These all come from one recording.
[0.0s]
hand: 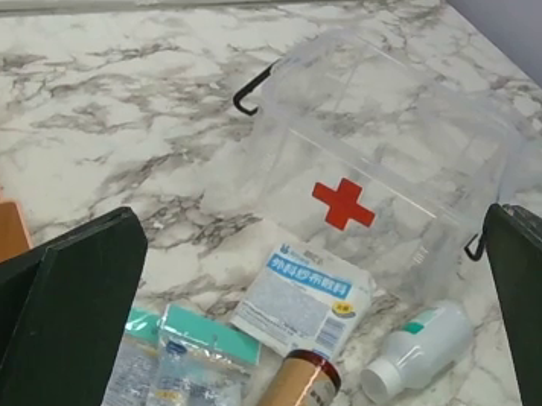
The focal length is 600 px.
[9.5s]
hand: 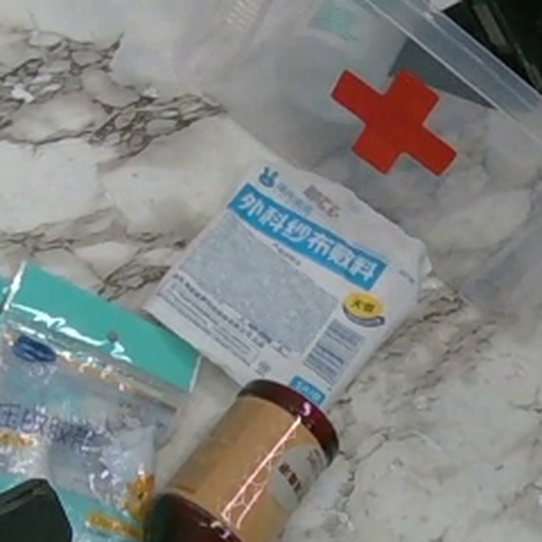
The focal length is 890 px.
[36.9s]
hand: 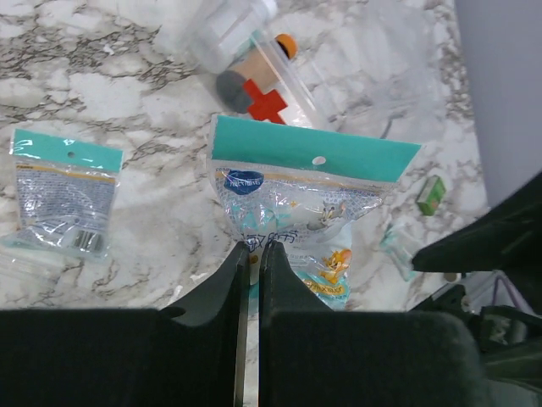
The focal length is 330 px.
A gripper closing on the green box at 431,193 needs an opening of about 3.7cm.
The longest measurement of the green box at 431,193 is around 6.4cm.
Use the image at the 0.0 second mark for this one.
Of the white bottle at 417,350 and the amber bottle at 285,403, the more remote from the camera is the white bottle.
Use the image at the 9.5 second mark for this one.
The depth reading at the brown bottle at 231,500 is 30.4cm.
